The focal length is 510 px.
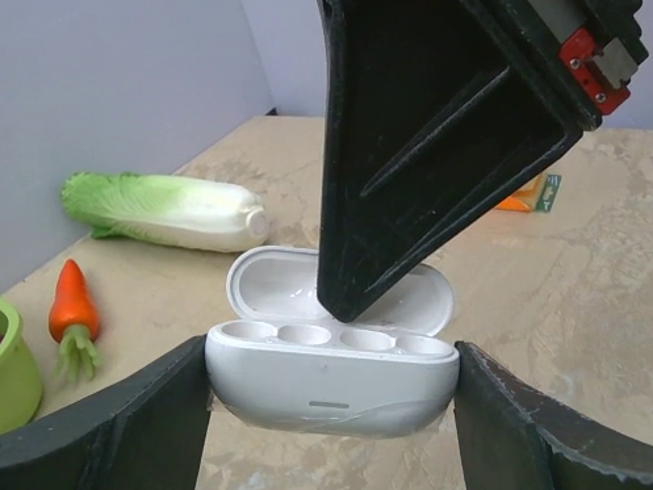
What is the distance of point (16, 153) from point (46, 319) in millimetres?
212

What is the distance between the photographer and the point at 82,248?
66.9 cm

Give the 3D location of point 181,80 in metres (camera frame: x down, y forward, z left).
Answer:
(-0.245, 0.795, 0.215)

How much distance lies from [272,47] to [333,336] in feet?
2.717

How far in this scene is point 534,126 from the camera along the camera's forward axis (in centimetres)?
12.0

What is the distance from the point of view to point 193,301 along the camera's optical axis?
0.518 metres

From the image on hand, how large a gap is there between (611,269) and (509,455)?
0.368 meters

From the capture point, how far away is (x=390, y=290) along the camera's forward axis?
15.5 centimetres

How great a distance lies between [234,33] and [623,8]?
83.8cm

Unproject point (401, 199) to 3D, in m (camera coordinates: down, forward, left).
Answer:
(-0.012, 0.133, -0.020)

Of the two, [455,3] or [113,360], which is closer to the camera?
[455,3]

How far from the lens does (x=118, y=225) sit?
0.608 metres

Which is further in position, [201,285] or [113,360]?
[201,285]

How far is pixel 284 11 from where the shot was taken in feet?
2.703

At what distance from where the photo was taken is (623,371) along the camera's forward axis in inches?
12.89

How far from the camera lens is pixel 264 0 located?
2.735 ft

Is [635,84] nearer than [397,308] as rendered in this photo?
No

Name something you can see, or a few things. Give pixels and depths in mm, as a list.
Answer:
- open charging case (327, 381): 124 mm
